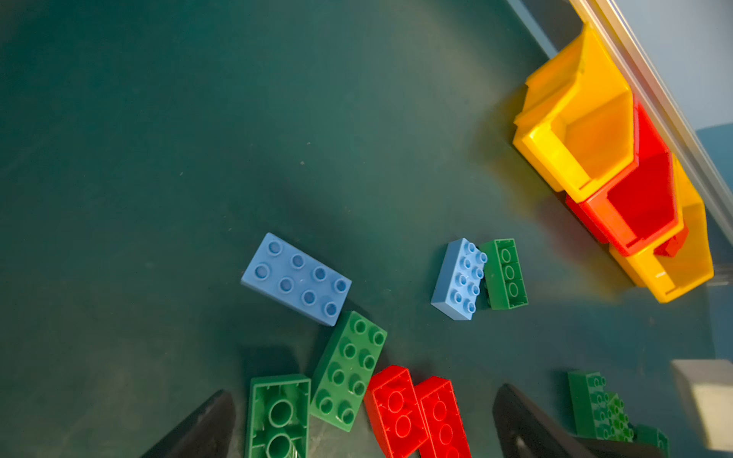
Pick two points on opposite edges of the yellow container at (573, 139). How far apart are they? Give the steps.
Real span ~ 15.7 cm
Opposite edges: (538, 69), (624, 167)
Span in the image = sqrt((624 - 538)**2 + (167 - 69)**2) = 130 px
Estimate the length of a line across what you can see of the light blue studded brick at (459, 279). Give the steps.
Real span ~ 3.5 cm
Opposite edges: (439, 273), (479, 285)
Span in the image = sqrt((479 - 439)**2 + (285 - 273)**2) = 42 px
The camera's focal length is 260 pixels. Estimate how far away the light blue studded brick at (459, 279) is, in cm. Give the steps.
Distance = focal length * real span / span in the image = 260 * 3.5 / 42 = 21.7 cm
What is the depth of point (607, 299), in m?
0.37
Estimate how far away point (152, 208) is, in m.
0.15
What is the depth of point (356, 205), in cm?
21.3
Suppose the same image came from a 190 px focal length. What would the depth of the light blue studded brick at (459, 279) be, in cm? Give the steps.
Distance = focal length * real span / span in the image = 190 * 3.5 / 42 = 15.8 cm
